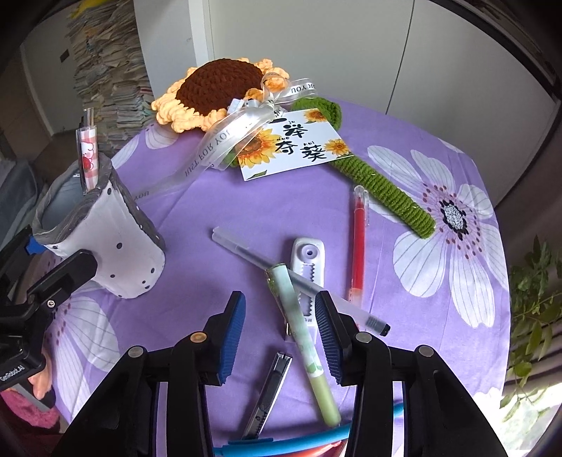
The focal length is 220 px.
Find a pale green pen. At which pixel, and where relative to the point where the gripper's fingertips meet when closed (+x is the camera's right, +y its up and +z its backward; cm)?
[302,334], offset (1.3, -2.1, 0.6)

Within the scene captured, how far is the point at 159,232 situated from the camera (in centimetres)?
17.8

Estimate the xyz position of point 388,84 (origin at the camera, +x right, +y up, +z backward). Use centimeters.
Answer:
(27.7, 39.4, -39.2)

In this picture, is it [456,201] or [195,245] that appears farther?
[456,201]

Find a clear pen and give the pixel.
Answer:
(253, 257)

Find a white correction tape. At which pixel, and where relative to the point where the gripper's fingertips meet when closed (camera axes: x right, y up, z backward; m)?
[309, 260], offset (0.020, 0.023, -0.019)

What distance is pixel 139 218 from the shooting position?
12.7 cm

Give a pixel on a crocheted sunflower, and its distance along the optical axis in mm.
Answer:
(218, 88), 216 mm

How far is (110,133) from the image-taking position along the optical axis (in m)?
0.921

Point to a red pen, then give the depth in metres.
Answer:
(359, 246), 0.168 metres

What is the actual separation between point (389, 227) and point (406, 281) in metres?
0.054

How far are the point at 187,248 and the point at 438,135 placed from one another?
66.4 centimetres

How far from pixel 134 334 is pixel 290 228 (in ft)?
0.517

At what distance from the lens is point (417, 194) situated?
207 millimetres

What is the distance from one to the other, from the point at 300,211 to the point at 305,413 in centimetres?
16.3

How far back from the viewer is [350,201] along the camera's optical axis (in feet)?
0.654

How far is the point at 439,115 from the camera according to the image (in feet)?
1.271

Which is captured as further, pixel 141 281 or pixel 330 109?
pixel 330 109

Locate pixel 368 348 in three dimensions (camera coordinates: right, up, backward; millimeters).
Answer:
(33, -40, -69)

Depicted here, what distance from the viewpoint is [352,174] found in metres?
0.197

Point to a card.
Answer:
[292, 144]

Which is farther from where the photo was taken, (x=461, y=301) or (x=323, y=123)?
(x=323, y=123)

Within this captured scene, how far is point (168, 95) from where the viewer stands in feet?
0.773
